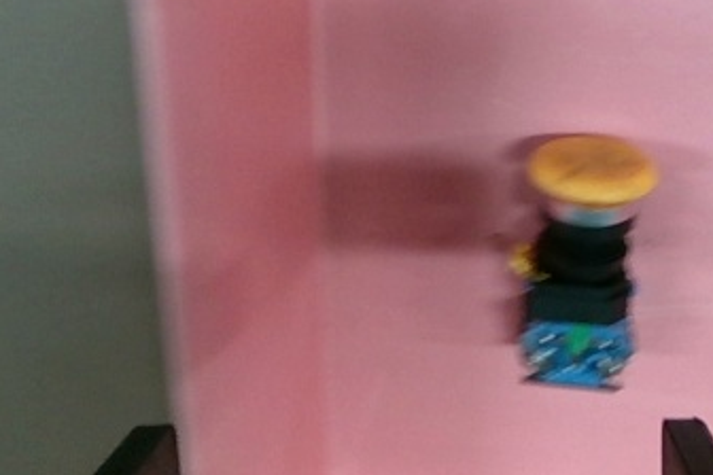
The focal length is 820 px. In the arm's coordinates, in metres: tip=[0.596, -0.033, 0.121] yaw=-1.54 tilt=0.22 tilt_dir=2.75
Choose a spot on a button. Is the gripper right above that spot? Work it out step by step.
Button: at (582, 259)
Going straight down, the gripper lands at: (473, 201)
Offset right in the picture ~ 0.037 m
Offset up in the picture ~ -0.009 m
Picture right, in the arm's axes = (cos(yaw), sin(yaw)) = (cos(-1.54), sin(-1.54)) = (0.031, -1.000)
Picture up, in the arm's axes = (-sin(yaw), cos(yaw)) = (1.000, 0.031)
Move = offset right * picture right + offset up * picture up = 0.037 * (0.031, -1.000) + (-0.009) * (1.000, 0.031) = (-0.008, -0.037) m
Target = tip + move = (0.596, -0.033) + (-0.008, -0.037) = (0.588, -0.070) m
Length of the move = sqrt((-0.008)**2 + (-0.037)**2) = 0.038 m
Lined up (within 0.02 m)? 0.038 >= 0.02, so no
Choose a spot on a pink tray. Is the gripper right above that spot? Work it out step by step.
Pink tray: at (236, 264)
Going straight down, the gripper lands at: (473, 201)
Offset right in the picture ~ -0.060 m
Offset up in the picture ~ 0.005 m (as if seen from straight overhead; perspective puts the point's pixel below the landing spot)
Picture right, in the arm's axes = (cos(yaw), sin(yaw)) = (cos(-1.54), sin(-1.54)) = (0.031, -1.000)
Picture up, in the arm's axes = (-sin(yaw), cos(yaw)) = (1.000, 0.031)
Move = offset right * picture right + offset up * picture up = -0.060 * (0.031, -1.000) + 0.005 * (1.000, 0.031) = (0.003, 0.060) m
Target = tip + move = (0.596, -0.033) + (0.003, 0.060) = (0.599, 0.027) m
Length of the move = sqrt(0.003**2 + 0.060**2) = 0.060 m
Lined up (within 0.02 m)? 0.060 >= 0.02, so no
